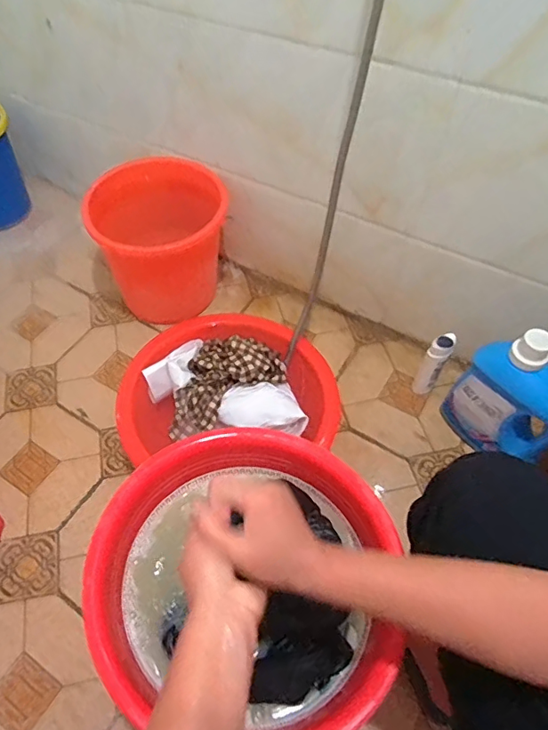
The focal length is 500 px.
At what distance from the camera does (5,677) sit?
2.540 feet

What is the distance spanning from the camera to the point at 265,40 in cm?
90.1

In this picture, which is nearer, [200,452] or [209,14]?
[200,452]

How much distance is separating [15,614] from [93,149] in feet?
3.703

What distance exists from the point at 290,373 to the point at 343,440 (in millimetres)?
182

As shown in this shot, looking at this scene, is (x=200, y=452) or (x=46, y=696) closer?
(x=200, y=452)

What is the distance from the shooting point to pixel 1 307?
1.237m

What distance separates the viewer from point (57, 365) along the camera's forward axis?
116.0 cm

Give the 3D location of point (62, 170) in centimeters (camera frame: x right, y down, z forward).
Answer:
(-62.5, -57.2, 143.8)

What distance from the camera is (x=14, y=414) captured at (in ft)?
3.496

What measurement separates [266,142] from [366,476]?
71.6 cm

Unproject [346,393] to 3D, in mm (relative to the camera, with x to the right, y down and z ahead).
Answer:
(161, 67, 1164)

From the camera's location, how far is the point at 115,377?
3.779ft

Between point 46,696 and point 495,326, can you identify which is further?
point 495,326

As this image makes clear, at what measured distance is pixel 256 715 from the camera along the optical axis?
52.1cm

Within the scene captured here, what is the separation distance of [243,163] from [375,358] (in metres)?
0.536

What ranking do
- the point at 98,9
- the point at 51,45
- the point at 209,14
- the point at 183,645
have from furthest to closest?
1. the point at 51,45
2. the point at 98,9
3. the point at 209,14
4. the point at 183,645

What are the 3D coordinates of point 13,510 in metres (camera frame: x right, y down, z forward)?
(-0.517, 0.290, 0.936)

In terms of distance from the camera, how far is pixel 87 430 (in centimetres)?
106.6

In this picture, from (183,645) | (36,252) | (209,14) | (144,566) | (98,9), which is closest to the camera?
(183,645)

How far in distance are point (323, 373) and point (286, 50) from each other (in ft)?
1.933

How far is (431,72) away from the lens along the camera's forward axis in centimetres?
82.1

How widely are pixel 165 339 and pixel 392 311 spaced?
53.6 cm
